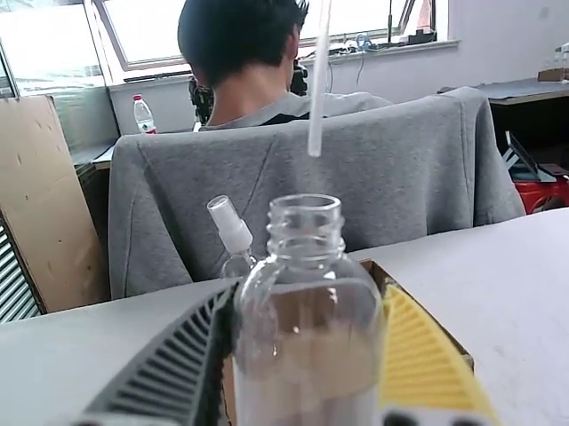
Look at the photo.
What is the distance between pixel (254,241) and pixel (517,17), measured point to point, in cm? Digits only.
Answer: 230.0
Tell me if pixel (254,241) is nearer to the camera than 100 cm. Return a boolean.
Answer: true
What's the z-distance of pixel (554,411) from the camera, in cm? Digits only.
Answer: 26.2
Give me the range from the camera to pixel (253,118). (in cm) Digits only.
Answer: 53.8
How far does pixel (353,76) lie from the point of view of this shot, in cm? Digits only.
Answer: 208.3
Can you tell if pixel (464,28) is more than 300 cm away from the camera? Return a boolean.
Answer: false
